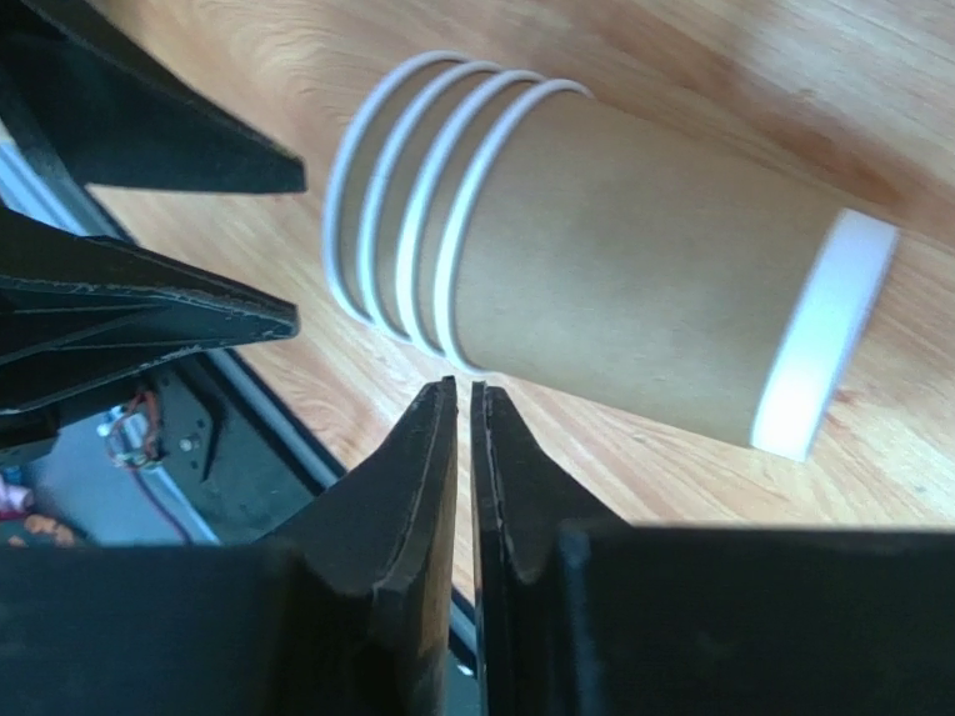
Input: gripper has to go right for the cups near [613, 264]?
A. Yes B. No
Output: A. Yes
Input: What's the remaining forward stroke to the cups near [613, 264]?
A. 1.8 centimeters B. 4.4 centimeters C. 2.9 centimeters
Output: B. 4.4 centimeters
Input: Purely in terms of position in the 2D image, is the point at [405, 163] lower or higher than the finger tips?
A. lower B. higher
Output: B. higher
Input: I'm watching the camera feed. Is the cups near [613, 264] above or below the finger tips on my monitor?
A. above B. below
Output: A. above
